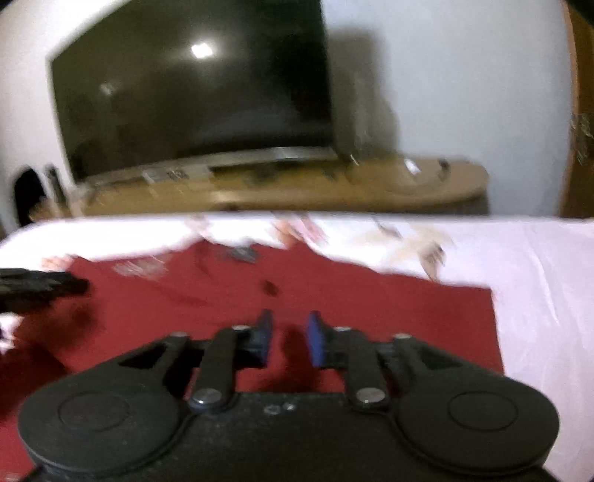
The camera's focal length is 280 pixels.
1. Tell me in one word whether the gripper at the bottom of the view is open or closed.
Open
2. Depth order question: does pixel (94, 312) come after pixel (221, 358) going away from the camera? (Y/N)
Y
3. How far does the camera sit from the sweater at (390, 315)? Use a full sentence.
Looking through the camera, the sweater at (390, 315) is about 17.9 cm away.
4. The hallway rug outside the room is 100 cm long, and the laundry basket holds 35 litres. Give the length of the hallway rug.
100 cm
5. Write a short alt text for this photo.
Robot gripper facing a red garment on a bed
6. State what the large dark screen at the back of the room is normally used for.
Watching shows and videos
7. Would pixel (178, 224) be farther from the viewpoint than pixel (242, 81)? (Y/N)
N
